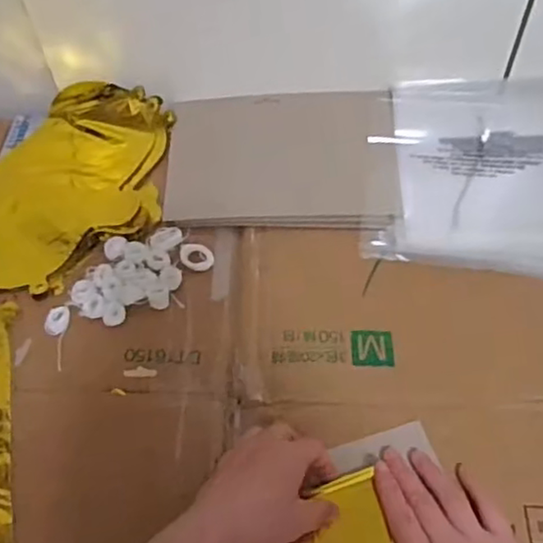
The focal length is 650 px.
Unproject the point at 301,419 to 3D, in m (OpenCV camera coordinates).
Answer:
(0.022, 0.117, 0.505)

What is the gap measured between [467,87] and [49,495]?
56.2 cm

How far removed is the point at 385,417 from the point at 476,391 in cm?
7.4

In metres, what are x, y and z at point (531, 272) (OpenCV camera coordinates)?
(0.224, 0.003, 0.580)

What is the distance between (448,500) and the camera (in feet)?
1.46

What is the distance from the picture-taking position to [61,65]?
664 millimetres

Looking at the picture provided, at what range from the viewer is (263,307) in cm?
55.8

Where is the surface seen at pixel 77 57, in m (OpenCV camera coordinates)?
(-0.198, -0.214, 0.665)

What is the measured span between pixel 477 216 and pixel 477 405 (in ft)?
0.61

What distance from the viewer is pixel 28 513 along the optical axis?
0.46 m

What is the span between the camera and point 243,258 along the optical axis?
587 millimetres

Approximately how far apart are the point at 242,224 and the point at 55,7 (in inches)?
10.88

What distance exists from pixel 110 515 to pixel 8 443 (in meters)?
0.10

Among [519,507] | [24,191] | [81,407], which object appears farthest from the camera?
[24,191]

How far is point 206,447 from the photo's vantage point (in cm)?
49.4

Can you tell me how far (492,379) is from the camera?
1.706 feet

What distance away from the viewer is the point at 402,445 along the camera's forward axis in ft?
1.59

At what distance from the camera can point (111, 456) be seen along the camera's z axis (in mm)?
487

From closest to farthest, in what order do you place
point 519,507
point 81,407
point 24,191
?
point 519,507, point 81,407, point 24,191

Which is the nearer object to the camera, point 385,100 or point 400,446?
point 400,446

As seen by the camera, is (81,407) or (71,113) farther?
(71,113)

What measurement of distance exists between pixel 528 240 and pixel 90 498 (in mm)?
430
